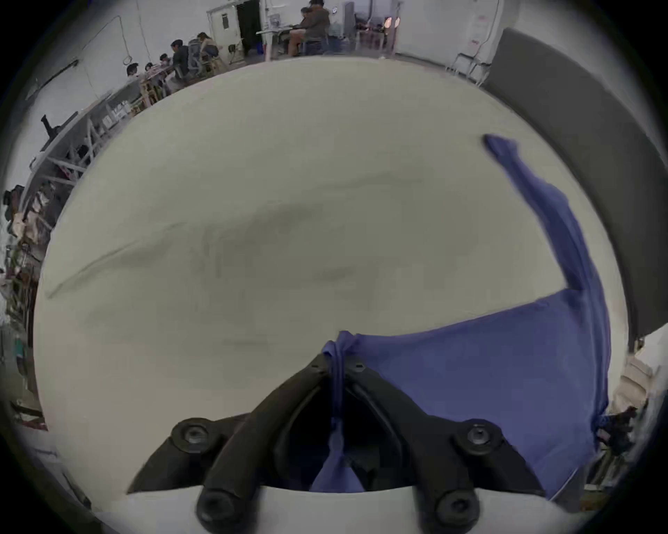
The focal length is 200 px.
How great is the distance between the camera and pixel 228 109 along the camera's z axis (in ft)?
0.921
